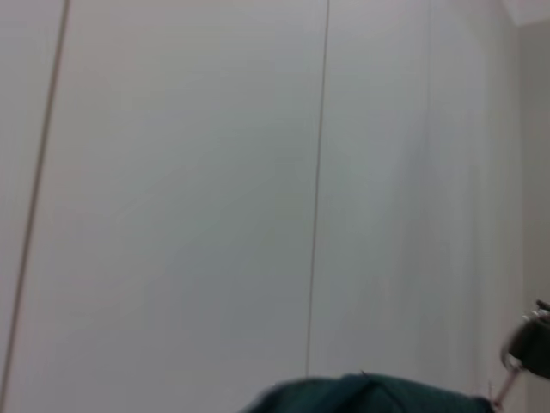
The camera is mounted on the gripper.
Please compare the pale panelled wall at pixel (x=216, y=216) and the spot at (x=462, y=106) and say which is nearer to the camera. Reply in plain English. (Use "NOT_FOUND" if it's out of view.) The pale panelled wall at pixel (x=216, y=216) is the nearer one.
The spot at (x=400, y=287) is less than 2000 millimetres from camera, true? yep
